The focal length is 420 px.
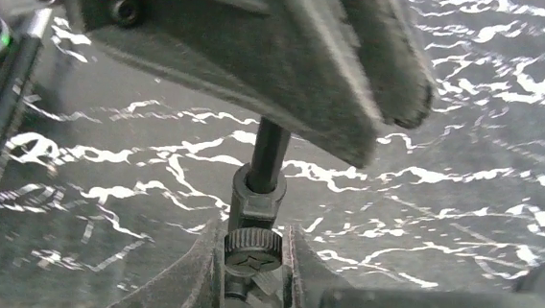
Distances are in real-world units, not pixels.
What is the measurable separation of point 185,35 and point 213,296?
0.213 feet

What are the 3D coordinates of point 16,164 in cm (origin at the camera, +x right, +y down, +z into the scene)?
(-19.3, 0.8, 31.5)

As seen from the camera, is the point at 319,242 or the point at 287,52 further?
the point at 319,242

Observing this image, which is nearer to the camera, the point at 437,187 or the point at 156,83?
the point at 437,187

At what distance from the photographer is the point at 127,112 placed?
358 mm

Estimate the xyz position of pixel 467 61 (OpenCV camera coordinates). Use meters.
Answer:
(0.216, -0.101, 0.461)

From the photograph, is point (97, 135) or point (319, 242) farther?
point (97, 135)

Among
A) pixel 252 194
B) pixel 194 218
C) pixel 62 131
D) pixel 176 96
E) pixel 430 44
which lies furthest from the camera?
pixel 430 44

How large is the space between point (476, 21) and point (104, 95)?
0.431 m

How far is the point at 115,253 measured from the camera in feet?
0.935

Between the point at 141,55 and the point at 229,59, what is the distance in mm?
25

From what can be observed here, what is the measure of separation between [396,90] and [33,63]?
377mm

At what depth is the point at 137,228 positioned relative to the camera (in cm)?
29.8

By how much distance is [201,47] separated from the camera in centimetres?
10.1

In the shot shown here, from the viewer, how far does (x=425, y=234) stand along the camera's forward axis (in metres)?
0.327

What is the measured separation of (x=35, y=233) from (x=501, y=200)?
1.220ft

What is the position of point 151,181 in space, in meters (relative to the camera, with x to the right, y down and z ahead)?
(-0.094, 0.022, 0.322)

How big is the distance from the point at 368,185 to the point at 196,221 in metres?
0.145

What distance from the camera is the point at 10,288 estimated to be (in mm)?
263

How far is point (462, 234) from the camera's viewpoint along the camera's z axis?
0.331 meters

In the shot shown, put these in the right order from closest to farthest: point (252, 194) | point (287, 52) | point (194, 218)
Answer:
1. point (287, 52)
2. point (252, 194)
3. point (194, 218)

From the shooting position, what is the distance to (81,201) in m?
0.305

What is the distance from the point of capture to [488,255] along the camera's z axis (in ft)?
1.059
